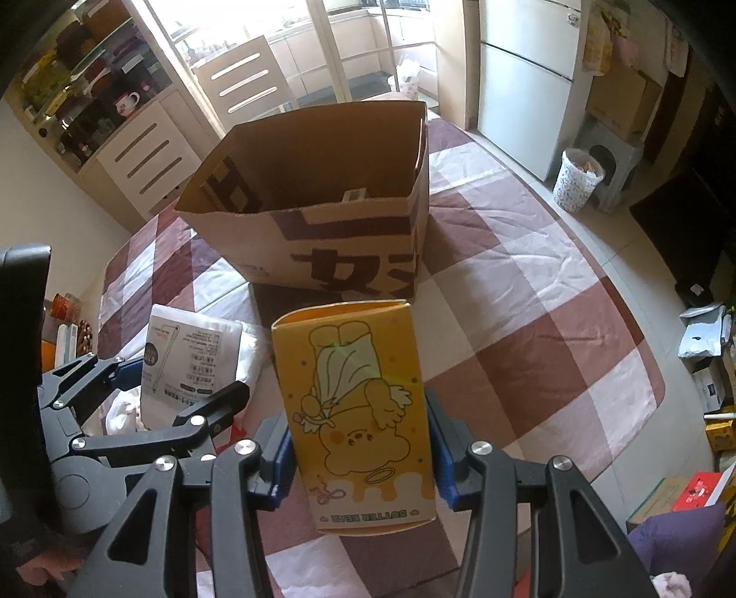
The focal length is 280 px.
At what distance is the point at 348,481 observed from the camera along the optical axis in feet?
0.28

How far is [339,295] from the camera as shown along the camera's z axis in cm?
31.8

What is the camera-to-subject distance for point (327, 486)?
0.282 feet

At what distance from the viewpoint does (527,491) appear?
0.205ft

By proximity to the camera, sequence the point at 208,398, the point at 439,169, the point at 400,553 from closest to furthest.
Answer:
the point at 208,398 → the point at 400,553 → the point at 439,169

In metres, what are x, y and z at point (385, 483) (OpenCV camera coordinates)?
(0.008, 0.057, 0.085)

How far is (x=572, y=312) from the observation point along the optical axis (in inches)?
10.16

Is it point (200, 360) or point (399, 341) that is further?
point (200, 360)

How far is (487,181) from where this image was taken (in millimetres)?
342

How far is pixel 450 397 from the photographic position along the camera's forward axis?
0.26 meters

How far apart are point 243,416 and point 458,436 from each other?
10.83 inches

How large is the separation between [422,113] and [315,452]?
270mm

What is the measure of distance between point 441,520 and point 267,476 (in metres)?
0.23

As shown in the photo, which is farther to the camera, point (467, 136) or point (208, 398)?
point (467, 136)

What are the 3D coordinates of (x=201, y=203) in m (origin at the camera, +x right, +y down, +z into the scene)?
(-0.166, -0.118, 0.238)

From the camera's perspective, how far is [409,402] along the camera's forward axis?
8.7 cm

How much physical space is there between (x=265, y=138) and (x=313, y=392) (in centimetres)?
30.4

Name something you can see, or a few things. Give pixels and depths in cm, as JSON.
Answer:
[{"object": "yellow carton", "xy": [357, 405], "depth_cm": 8.7}]
